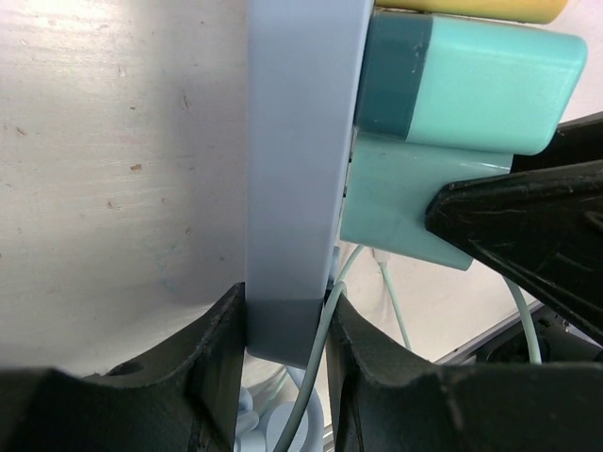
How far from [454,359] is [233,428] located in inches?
10.60

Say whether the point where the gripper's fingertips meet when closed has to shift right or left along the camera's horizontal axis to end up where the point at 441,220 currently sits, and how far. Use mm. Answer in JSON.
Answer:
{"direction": "right", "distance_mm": 46}

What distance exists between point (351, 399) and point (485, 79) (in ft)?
0.24

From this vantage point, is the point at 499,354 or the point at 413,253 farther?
the point at 499,354

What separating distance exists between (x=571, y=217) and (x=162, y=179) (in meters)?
0.13

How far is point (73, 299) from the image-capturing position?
131mm

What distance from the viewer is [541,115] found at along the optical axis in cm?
8.4

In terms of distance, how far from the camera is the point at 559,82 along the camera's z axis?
7.9 centimetres

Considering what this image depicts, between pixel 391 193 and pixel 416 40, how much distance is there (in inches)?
1.64

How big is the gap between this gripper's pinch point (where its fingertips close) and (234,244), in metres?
0.03

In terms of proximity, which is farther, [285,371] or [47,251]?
[285,371]

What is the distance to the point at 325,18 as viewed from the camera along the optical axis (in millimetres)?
79

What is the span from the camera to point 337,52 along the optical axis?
82mm

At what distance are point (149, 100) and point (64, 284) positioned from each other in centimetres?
7.1

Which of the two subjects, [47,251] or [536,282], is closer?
[536,282]

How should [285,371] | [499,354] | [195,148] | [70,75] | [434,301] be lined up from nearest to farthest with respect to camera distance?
[70,75] → [195,148] → [285,371] → [434,301] → [499,354]

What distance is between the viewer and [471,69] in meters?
0.08

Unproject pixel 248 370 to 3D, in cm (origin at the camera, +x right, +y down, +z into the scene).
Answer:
(-3.1, 7.3, 18.9)

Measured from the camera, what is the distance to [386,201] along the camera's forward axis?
0.11 metres

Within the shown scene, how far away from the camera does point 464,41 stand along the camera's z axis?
79mm

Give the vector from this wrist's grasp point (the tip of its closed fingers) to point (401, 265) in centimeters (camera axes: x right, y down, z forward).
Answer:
(6.9, -0.1, 9.0)

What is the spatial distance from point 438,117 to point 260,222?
5.7cm

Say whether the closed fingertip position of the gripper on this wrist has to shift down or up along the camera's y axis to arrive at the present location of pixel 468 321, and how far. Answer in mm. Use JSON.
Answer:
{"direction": "down", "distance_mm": 57}

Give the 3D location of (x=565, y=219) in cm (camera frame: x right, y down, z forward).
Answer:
(6.3, -0.2, 8.9)

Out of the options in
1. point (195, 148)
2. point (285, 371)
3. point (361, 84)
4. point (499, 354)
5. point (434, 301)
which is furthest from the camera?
point (499, 354)

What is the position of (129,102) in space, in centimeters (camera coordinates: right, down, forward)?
(-5.9, -4.2, 12.1)

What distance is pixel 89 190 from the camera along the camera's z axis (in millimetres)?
123
